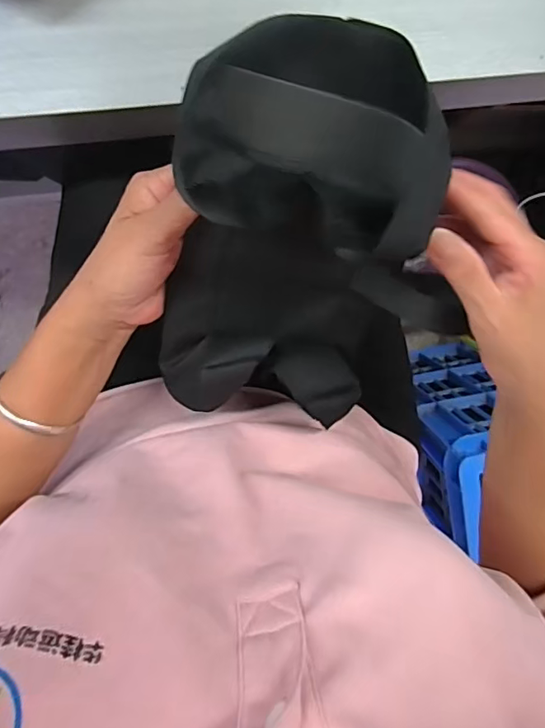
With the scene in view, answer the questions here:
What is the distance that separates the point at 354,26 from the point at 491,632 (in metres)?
0.296

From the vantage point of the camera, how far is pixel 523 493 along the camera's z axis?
1.166 feet

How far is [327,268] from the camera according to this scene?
323 millimetres

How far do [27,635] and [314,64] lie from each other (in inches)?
11.16

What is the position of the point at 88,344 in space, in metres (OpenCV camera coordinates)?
(-0.117, -0.019, 0.326)

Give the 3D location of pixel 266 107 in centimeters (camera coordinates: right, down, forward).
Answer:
(-0.3, -14.5, 25.1)

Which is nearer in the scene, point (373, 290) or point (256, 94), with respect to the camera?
point (256, 94)

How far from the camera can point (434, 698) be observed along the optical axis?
0.226m

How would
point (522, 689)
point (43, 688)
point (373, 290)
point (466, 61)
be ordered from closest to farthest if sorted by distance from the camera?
point (43, 688) < point (522, 689) < point (373, 290) < point (466, 61)

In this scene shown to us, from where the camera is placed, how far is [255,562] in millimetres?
274

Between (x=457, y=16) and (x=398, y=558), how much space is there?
0.400 meters

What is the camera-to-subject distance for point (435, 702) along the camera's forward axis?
226 mm

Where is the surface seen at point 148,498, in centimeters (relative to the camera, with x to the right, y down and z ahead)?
(-6.7, 6.6, 30.1)

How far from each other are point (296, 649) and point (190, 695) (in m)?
0.042

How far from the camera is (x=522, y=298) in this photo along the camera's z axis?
282 mm

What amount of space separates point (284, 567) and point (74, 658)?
0.313ft

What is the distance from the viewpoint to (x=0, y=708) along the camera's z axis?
201mm

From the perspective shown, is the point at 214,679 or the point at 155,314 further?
the point at 155,314

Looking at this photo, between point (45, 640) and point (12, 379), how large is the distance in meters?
0.163

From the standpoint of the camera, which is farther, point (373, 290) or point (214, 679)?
point (373, 290)

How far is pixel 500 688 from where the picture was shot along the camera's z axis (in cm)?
23.4

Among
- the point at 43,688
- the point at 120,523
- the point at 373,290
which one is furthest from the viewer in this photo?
the point at 373,290

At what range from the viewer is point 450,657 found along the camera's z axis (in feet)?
0.789
